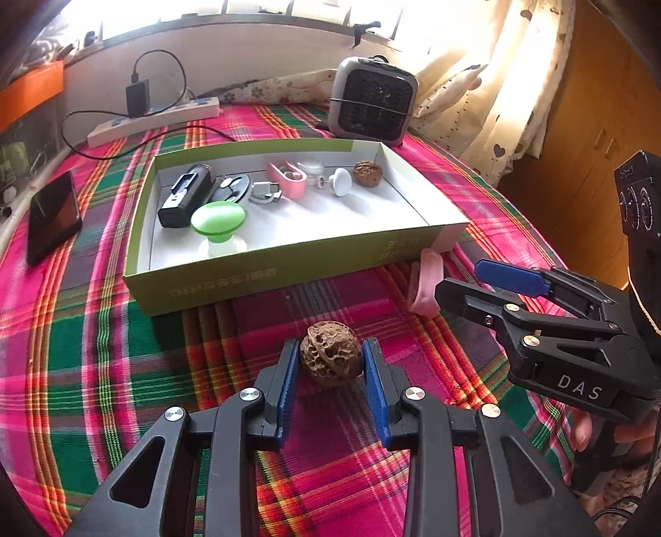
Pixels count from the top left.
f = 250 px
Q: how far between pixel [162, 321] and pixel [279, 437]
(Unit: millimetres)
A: Just about 102 millimeters.
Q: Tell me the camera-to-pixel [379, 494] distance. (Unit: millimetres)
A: About 88 millimeters from the camera.
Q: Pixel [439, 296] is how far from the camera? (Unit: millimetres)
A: About 136 millimeters from the camera.
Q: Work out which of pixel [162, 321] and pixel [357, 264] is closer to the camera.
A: Pixel [162, 321].
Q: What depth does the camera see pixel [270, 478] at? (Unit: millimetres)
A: 87 millimeters.
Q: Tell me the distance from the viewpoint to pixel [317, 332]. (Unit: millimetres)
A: 116 millimeters, roughly.
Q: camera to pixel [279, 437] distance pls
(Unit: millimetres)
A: About 64 millimeters.
